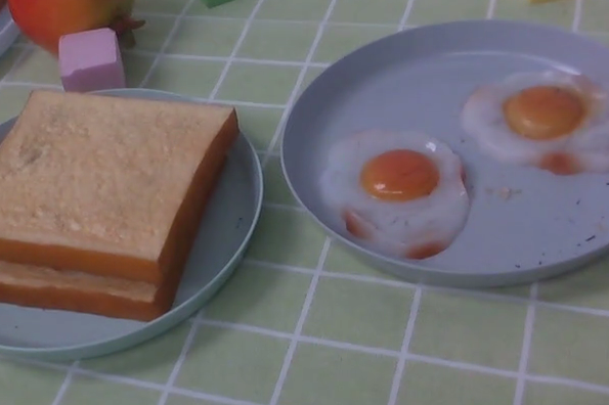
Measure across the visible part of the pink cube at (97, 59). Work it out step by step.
Physical size ≈ 3.6 cm
Endpoints: (59, 65), (121, 56)
Apparent size = √((121 − 59)² + (65 − 56)²) = 63 px
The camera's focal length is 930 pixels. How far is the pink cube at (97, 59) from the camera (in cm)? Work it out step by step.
Depth = focal length × physical size ÷ apparent size = 930 × 3.6 ÷ 63 = 53.1 cm
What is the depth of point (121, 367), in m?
0.423
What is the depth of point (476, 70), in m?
0.512
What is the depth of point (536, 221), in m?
0.433
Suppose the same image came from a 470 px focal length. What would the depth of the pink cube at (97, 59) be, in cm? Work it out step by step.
Depth = focal length × physical size ÷ apparent size = 470 × 3.6 ÷ 63 = 26.9 cm
